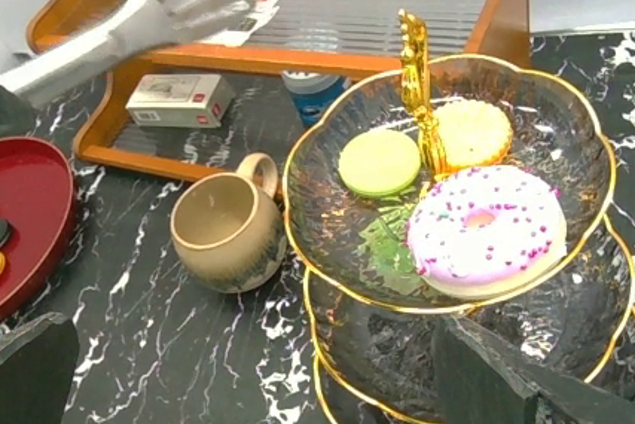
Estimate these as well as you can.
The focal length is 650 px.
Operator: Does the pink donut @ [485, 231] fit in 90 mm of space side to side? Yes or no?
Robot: yes
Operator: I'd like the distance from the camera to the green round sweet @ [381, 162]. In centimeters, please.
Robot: approximately 35.0 cm
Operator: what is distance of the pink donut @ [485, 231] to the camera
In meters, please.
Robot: approximately 0.274 m
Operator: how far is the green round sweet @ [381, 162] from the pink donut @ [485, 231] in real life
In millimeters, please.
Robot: approximately 91 mm
